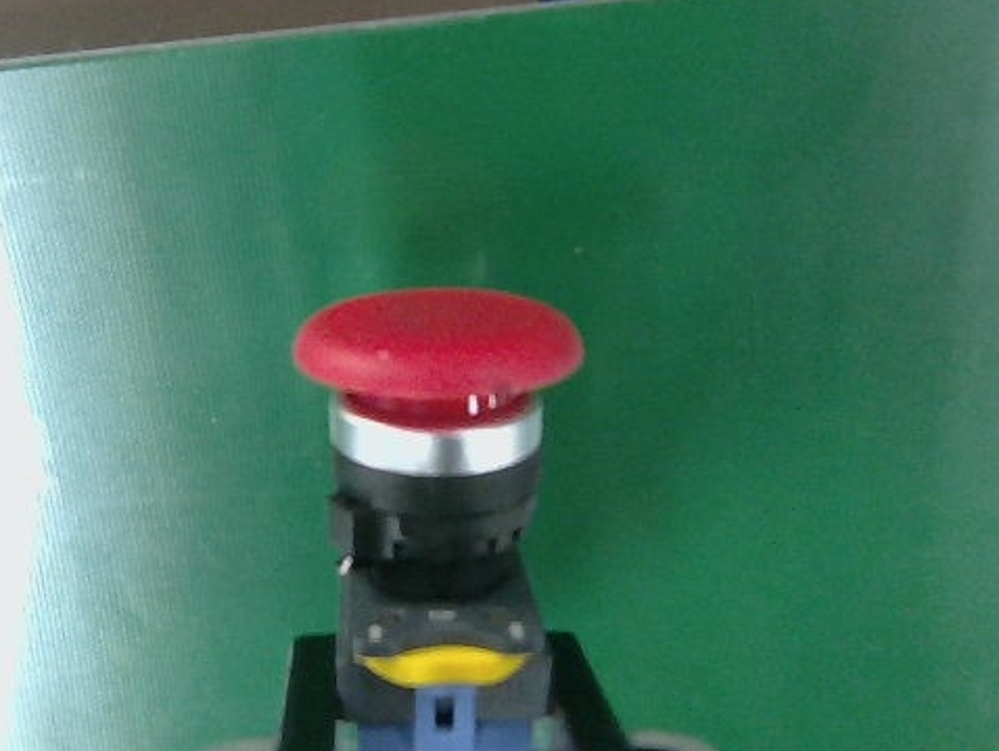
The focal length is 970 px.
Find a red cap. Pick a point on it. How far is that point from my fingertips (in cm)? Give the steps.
Where the fingertips would meet: at (435, 700), depth ≈ 16.0 cm
Red cap: at (429, 358), depth ≈ 13.1 cm
Ahead = object depth − fingertip depth = 13.1 − 16.0 = -2.9 cm
Right of the fingertips ≈ -0.3 cm
Down from the fingertips ≈ -5.7 cm
Straight-line distance = √(ahead² + right² + down²) = √((-2.9)² + (-0.3)² + (-5.7)²) = 6.4 cm
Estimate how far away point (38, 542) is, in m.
0.180
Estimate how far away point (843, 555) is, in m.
0.178
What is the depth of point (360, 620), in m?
0.132
